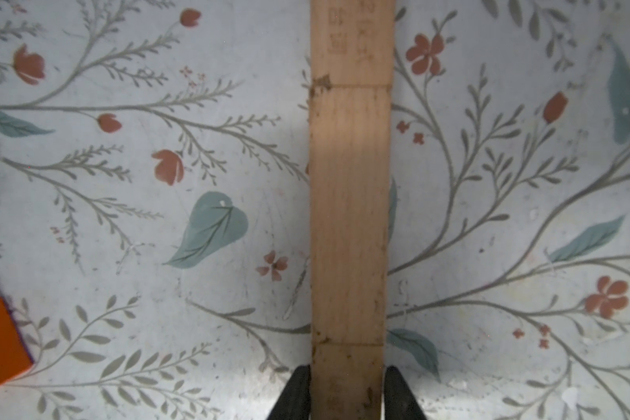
Query: Compute the x-y correction (tool frame, no approach) needed to point the gripper at the plank @ x=349, y=212.
Result: That's 1 mm to the left and 56 mm up.
Query: Along the direction of approach, how far does the plank @ x=349, y=212 lie ahead of the tips?
Result: 14 mm in the pointing direction.
